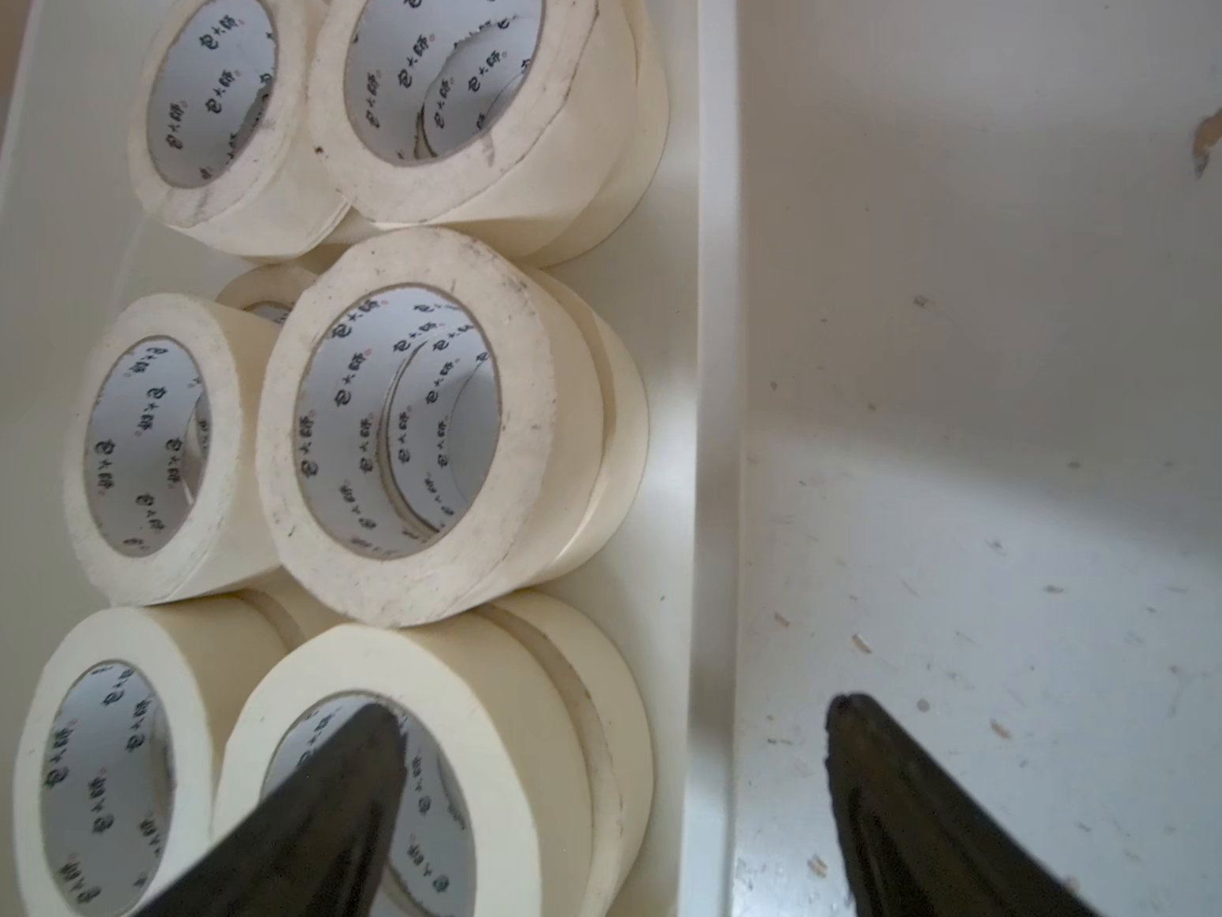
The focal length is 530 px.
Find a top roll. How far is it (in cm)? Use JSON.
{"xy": [475, 72], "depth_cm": 20.2}
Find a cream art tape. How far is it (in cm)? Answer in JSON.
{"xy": [149, 675], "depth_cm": 18.5}
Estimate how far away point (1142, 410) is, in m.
0.156
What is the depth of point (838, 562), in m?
0.180
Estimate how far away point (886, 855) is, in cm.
8.0
